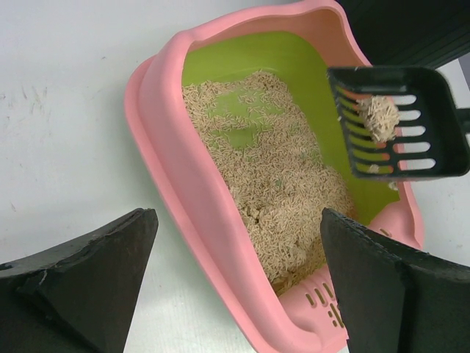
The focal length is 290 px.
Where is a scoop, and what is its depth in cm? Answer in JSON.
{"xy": [423, 120], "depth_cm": 24.5}
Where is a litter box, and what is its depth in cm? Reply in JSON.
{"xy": [291, 40], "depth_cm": 37.1}
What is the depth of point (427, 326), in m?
0.064
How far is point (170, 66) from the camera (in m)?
0.218
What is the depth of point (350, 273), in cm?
10.7
